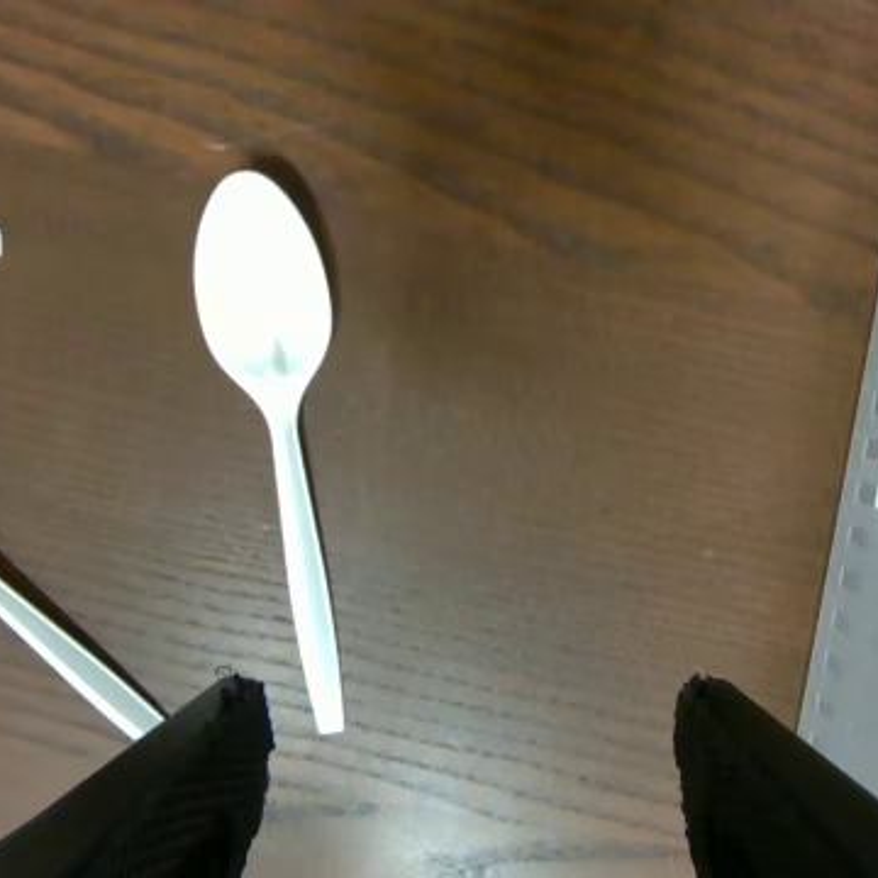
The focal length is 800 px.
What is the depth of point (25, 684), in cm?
24.0
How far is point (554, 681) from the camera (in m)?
0.253
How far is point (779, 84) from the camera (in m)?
0.240
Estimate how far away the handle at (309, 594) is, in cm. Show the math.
True size ~ 10.0 cm
Opposite edges: (280, 417), (332, 732)
Size in pixels = sqrt((332 - 280)**2 + (732 - 417)**2) = 319 px
Depth = focal length * true size / size in pixels = 800 * 10.0 / 319 = 25.1 cm
